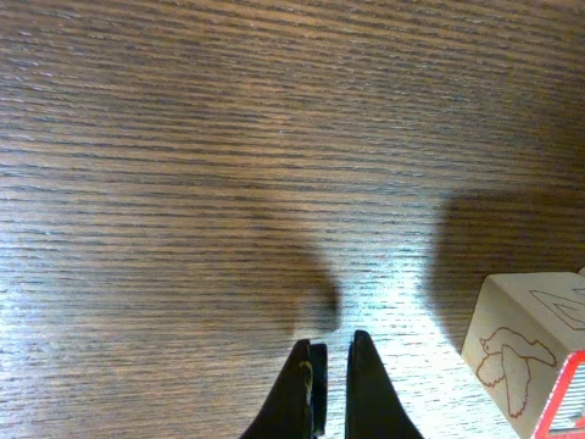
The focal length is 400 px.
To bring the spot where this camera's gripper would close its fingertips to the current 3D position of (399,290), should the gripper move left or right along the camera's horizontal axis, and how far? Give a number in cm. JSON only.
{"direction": "right", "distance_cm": 2.1}

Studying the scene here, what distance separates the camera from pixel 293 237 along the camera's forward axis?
9.1 cm

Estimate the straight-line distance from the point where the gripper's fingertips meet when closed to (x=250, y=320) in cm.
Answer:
1.9

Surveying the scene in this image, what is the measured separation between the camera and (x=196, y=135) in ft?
0.26

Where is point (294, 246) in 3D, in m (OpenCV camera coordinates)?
(0.001, 0.006, 0.092)

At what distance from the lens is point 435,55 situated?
0.08 metres

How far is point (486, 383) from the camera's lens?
10.1 centimetres

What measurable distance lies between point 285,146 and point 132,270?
4.3 cm

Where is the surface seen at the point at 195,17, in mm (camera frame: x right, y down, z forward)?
(-17, -36, 72)

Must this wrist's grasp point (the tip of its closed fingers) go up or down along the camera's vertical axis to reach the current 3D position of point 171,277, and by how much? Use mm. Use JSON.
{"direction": "up", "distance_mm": 21}

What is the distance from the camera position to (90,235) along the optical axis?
85 mm

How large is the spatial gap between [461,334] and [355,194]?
0.06 metres

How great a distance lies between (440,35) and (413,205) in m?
0.04

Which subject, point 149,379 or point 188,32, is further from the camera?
point 149,379

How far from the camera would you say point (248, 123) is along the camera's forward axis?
8.0 centimetres

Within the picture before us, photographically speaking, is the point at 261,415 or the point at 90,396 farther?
the point at 90,396

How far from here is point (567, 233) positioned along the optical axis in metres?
0.10

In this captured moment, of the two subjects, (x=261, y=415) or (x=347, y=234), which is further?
(x=347, y=234)

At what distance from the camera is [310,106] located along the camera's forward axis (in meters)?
0.08

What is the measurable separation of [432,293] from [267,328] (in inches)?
1.74

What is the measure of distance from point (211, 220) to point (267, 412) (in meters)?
0.04

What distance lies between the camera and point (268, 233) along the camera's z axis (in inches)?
3.55

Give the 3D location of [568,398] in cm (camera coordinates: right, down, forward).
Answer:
(6.1, 3.9, 8.2)

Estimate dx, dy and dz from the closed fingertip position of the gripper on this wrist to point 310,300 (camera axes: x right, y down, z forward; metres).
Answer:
(-0.002, -0.014, 0.004)
